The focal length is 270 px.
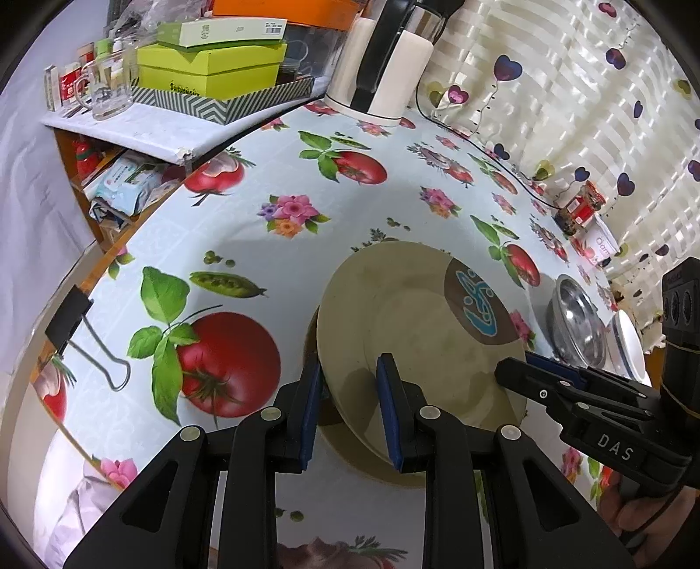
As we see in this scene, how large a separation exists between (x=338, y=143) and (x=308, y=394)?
0.31 meters

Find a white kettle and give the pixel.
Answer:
(385, 65)

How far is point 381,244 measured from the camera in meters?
0.16

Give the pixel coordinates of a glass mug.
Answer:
(102, 91)

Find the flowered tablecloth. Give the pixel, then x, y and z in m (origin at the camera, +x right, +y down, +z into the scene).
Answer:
[306,184], at (-0.041, -0.107, 0.246)

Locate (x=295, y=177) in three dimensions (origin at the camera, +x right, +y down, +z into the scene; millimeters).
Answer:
(-53, -117, 247)

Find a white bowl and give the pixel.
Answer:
[628,345]

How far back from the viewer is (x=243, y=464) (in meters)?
0.06

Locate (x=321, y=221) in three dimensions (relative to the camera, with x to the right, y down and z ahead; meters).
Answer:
(-0.023, -0.062, 0.225)

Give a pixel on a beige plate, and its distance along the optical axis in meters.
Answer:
[416,324], 0.159 meters

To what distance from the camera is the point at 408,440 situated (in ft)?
0.23

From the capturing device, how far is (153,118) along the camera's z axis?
25.1 cm

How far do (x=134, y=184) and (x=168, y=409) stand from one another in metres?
0.58

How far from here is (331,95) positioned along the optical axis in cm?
36.0

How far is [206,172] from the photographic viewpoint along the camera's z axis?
0.22 metres

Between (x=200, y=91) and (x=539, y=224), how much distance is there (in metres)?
0.60

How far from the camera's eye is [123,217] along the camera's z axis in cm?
45.1

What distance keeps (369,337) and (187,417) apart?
11.6 centimetres

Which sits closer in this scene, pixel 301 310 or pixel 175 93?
pixel 301 310

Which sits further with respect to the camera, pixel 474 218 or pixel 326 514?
pixel 474 218

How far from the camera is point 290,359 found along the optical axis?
0.16 metres

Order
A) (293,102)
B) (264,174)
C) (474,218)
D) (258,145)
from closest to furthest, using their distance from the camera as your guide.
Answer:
(264,174)
(258,145)
(474,218)
(293,102)
